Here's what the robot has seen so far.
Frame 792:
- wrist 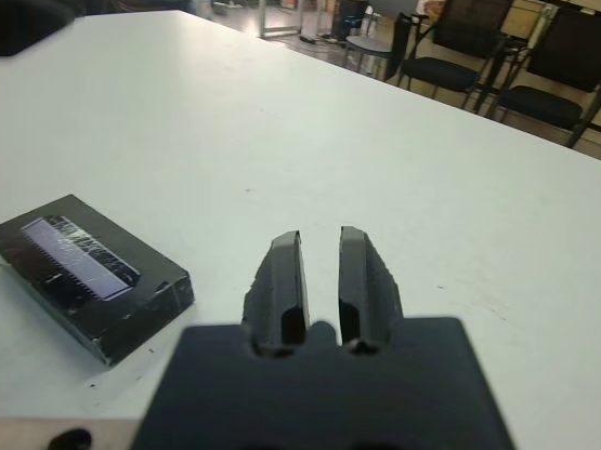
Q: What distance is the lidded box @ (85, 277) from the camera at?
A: approximately 17.9 cm
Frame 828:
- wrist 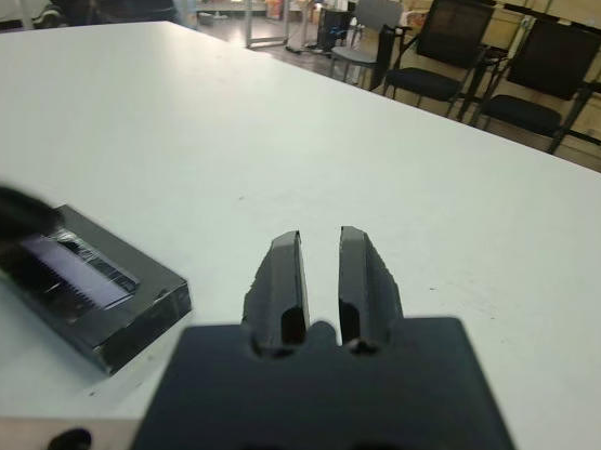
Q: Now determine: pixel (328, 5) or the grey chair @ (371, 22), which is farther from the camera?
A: pixel (328, 5)
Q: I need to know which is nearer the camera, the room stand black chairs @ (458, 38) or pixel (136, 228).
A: pixel (136, 228)
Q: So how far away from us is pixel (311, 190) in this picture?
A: approximately 33.3 cm
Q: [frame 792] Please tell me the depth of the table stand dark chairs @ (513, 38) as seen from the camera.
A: approximately 190.0 cm
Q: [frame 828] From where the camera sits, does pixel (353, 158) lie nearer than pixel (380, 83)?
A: yep
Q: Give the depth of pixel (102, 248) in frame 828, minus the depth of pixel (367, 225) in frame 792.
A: -7.6 cm
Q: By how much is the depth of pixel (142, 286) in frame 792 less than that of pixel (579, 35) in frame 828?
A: 150.0 cm
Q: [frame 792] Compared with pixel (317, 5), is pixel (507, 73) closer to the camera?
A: yep
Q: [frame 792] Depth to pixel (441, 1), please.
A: approximately 214.6 cm
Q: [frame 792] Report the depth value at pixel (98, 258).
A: approximately 19.0 cm
